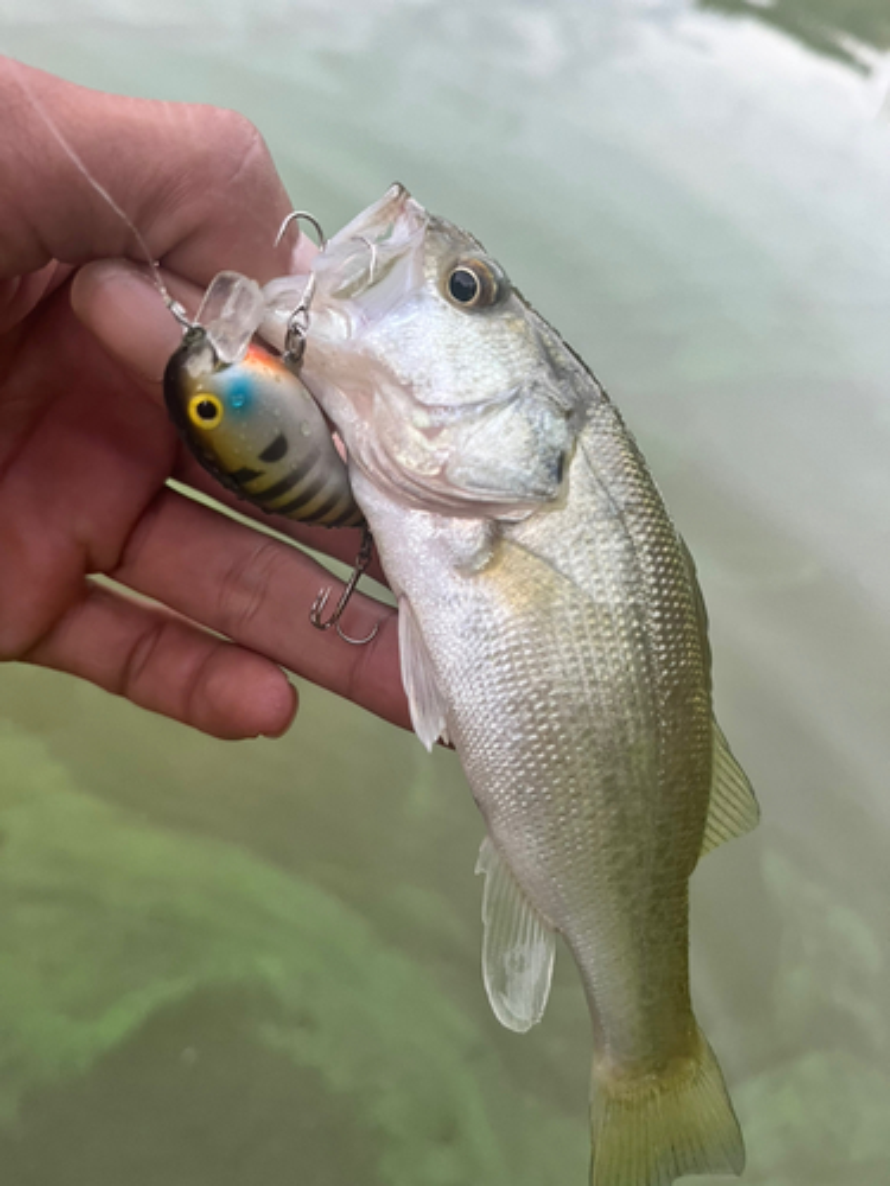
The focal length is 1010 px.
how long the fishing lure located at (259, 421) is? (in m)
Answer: 0.065 m
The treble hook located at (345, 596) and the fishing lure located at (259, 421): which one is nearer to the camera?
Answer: the fishing lure
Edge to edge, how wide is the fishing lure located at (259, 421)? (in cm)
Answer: 2.2 cm
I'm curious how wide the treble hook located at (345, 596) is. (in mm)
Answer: 13 mm
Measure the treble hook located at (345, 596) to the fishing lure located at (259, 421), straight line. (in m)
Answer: 0.053 m
